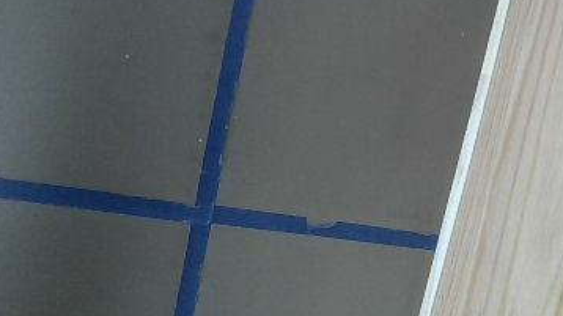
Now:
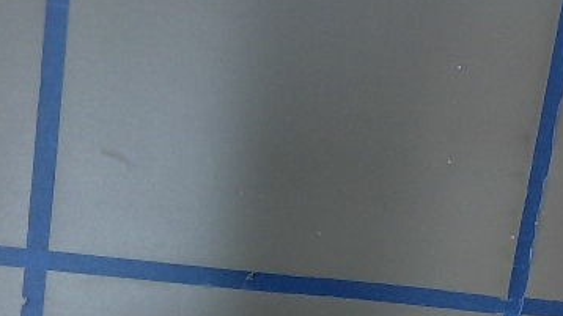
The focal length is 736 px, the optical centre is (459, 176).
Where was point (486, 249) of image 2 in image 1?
[172, 151]
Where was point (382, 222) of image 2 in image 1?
[51, 116]
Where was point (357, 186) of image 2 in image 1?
[20, 74]
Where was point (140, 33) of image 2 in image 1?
out of view
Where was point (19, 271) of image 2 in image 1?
out of view
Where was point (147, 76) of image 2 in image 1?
out of view
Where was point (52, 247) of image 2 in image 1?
out of view
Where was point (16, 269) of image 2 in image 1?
out of view
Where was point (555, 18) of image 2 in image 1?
out of view
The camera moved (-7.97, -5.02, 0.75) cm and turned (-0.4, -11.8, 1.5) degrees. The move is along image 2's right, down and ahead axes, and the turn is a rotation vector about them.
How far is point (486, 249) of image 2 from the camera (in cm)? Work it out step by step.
Match in image 1: (172, 151)
Lens distortion: small
Without the rotation = (172, 151) rotated by (0.4, 11.8, -1.5) degrees = (335, 153)
Parallax in x = 335 - 486 = -151 px
Pixels from centre = 335 - 459 = -124 px
Depth = (focal length × move right - pixels from centre × move ahead) / parallax = (736 × (-7.97) - (-124) × 0.75) / (-151) = (-5865.92 - (-93)) / (-151) = -5772.92 / (-151) = 38.2 cm
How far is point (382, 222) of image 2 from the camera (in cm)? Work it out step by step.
Match in image 1: (51, 116)
Lens distortion: small
Without the rotation = (51, 116) rotated by (0.4, 11.8, -1.5) degrees = (230, 124)
Parallax in x = 230 - 382 = -152 px
Pixels from centre = 230 - 459 = -229 px
Depth = (focal length × move right - pixels from centre × move ahead) / parallax = (736 × (-7.97) - (-229) × 0.75) / (-152) = (-5865.92 - (-171.75)) / (-152) = -5694.17 / (-152) = 37.5 cm
